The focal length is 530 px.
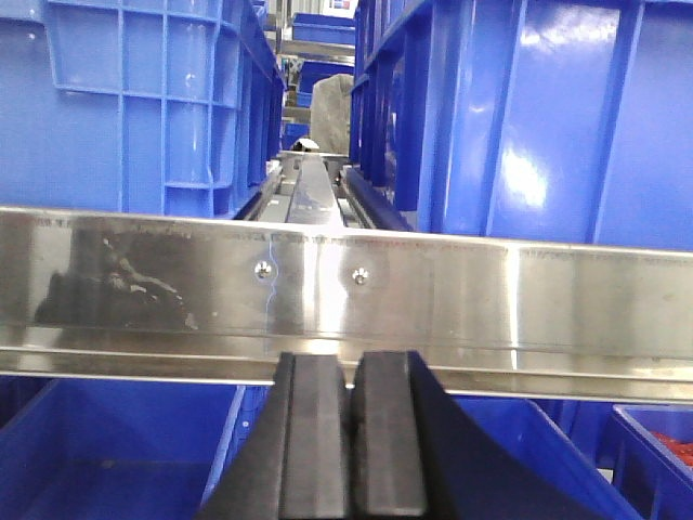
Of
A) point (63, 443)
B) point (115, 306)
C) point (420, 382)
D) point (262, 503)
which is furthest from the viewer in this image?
point (63, 443)

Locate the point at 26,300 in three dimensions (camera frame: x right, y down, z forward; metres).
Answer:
(-0.176, 0.032, 0.298)

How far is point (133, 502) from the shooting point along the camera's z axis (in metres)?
0.894

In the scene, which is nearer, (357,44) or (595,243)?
(595,243)

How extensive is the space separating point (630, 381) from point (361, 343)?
0.538 ft

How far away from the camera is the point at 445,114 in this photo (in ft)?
1.032

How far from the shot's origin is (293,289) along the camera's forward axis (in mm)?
299

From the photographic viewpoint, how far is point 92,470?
944 mm

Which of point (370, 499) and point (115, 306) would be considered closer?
point (370, 499)

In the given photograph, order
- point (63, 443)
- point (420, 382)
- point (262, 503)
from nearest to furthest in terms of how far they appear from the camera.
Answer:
1. point (262, 503)
2. point (420, 382)
3. point (63, 443)

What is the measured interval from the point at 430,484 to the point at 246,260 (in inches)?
9.41

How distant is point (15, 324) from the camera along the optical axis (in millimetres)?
302

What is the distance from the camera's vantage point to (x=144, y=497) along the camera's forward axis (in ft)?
2.961

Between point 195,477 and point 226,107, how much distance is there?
0.811 meters

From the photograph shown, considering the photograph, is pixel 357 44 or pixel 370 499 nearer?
pixel 370 499

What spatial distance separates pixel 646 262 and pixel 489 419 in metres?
0.702

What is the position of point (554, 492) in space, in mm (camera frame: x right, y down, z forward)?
(27, 32, 69)

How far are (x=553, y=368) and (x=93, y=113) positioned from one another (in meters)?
0.314

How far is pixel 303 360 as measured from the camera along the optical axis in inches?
4.25

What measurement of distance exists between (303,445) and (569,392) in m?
0.275

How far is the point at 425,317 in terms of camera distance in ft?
1.013

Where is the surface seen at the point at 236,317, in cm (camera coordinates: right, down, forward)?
(-6.1, 4.2, 30.2)

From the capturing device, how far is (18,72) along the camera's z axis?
315mm
